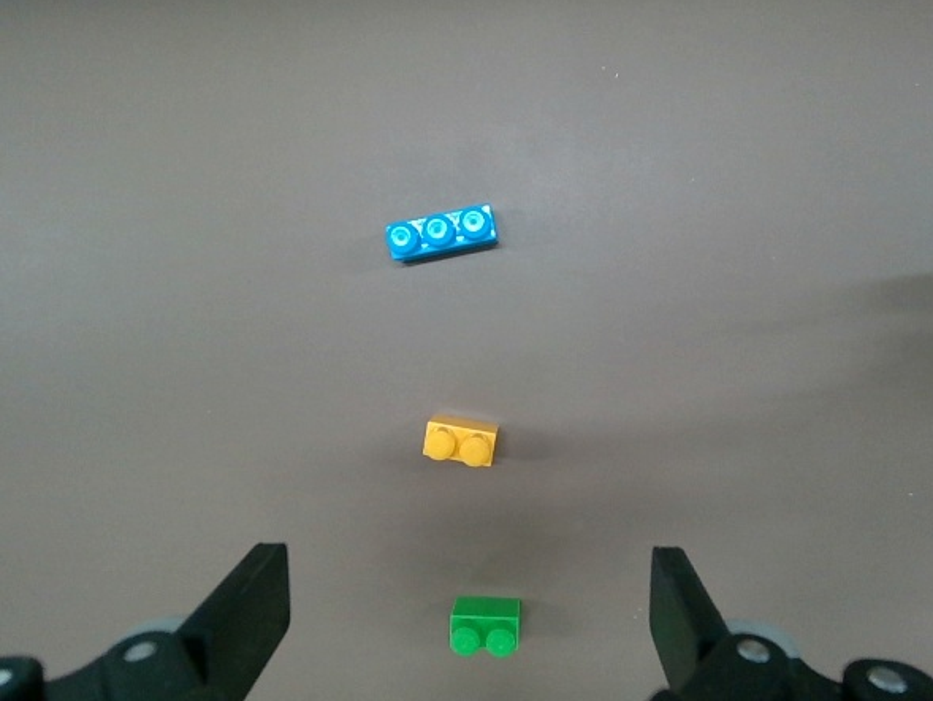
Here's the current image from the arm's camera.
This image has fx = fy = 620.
Input: What lateral offset separates the yellow block from the gripper's fingertips?
Output: 3.4 cm to the left.
Input: how far is the blue three-stud brick at (466, 229) away from the gripper tips
Output: 39.8 cm.
Input: Work out how far the gripper fingertips are from the green two-stud brick at (483, 622).
Output: 44.2 cm.
Input: Where along the depth axis is the yellow block, counting from the camera?
Output: 54.8 cm.
